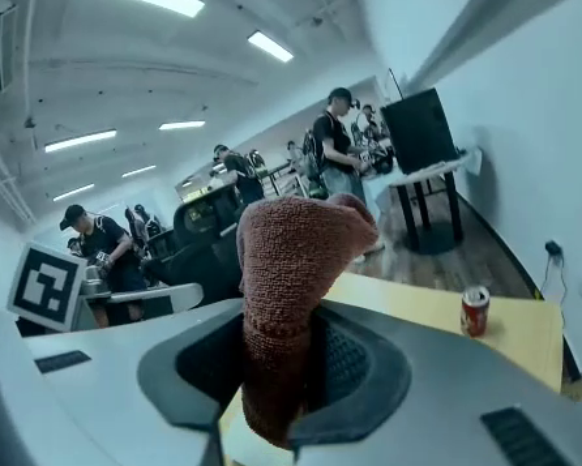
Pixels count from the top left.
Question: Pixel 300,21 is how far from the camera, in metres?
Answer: 2.02

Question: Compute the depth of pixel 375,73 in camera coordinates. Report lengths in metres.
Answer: 3.15

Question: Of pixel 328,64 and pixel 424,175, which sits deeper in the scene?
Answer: pixel 328,64

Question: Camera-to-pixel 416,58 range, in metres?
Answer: 1.15

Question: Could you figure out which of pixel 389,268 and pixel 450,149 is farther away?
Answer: pixel 389,268

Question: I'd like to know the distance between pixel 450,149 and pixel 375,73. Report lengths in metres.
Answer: 3.59

